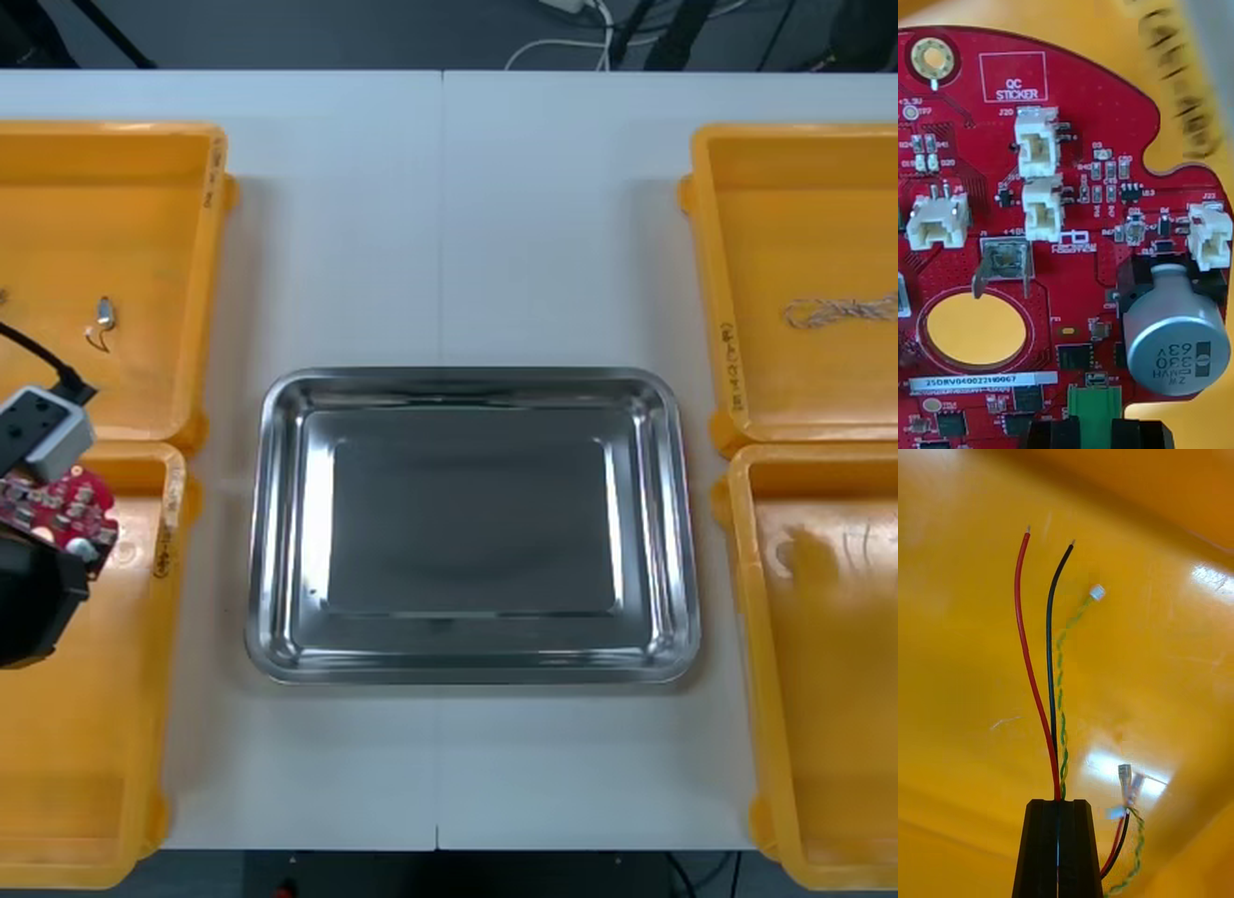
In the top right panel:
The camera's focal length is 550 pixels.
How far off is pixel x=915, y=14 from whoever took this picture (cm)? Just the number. 21.2
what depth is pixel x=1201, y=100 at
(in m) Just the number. 0.154
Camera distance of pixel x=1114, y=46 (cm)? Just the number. 21.2
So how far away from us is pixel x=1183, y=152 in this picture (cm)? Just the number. 16.0
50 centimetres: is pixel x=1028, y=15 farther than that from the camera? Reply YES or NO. NO
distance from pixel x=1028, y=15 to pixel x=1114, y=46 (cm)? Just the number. 3.6
